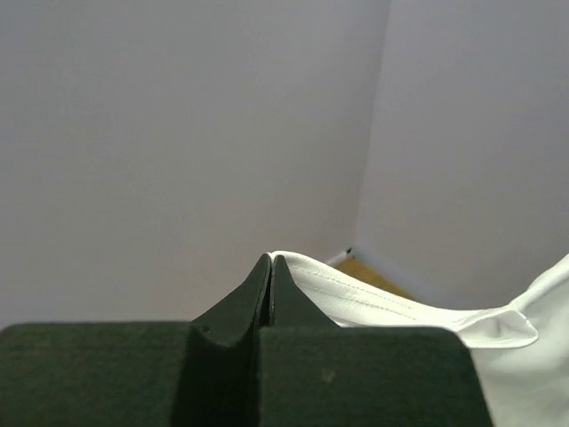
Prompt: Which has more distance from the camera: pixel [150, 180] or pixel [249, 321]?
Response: Pixel [150, 180] lies farther out.

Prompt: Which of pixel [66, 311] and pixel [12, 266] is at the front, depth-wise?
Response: Pixel [12, 266] is the nearer one.

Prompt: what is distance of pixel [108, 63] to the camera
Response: About 47.2 centimetres.

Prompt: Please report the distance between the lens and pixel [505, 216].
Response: That's 74.3 centimetres.

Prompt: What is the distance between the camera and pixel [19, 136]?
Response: Depth: 44.4 centimetres.

